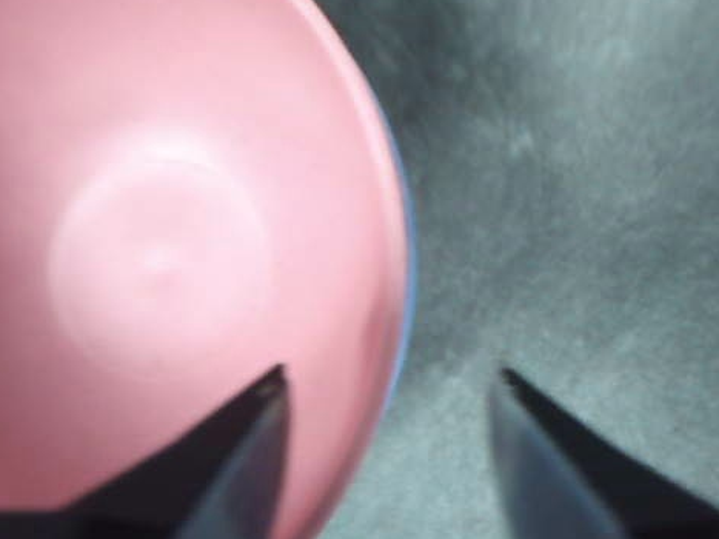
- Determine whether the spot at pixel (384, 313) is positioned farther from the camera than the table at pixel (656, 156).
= No.
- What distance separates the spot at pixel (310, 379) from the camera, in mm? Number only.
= 175
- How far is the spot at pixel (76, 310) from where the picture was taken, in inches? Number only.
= 8.3
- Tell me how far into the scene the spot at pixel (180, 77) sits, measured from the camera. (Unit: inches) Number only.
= 7.4
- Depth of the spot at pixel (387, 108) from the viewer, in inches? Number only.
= 8.2
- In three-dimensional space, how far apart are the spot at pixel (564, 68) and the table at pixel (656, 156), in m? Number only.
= 0.037
